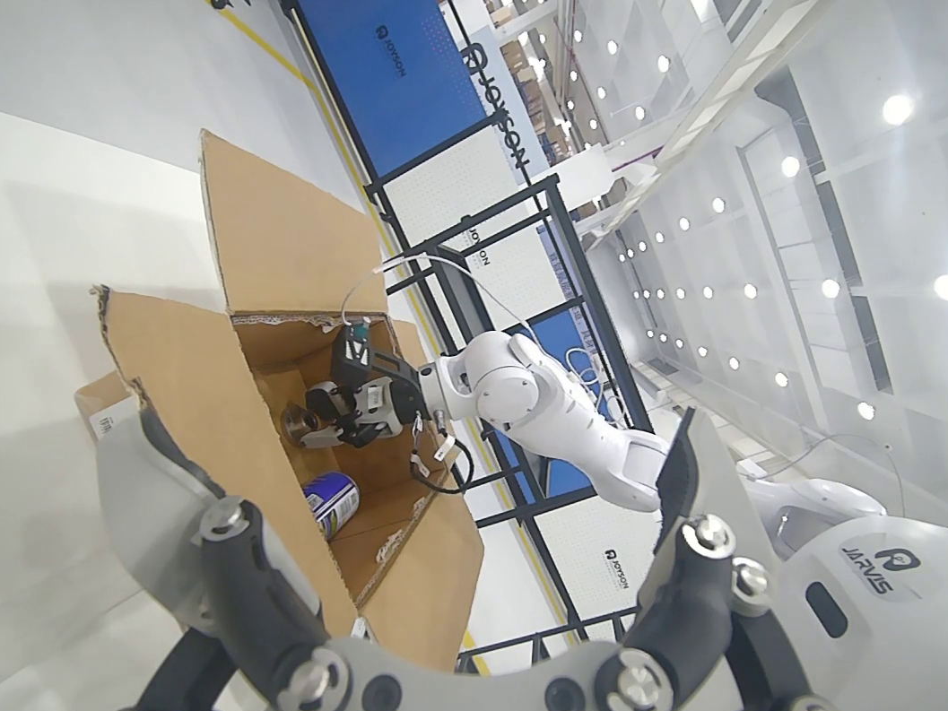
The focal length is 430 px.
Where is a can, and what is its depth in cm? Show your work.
Position in the image: (334, 497)
Opposite edges: (322, 474), (345, 522)
Size in pixels = sqrt((345 - 322)**2 + (522 - 474)**2) = 53 px
True size ~ 6.2 cm
Distance from the camera = focal length * true size / size in pixels = 430 * 6.2 / 53 = 50.3 cm
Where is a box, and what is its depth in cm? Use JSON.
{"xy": [219, 378], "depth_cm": 25.1}
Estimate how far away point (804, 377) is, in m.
5.000
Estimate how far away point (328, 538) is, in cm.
45.4
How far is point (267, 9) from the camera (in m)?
2.693
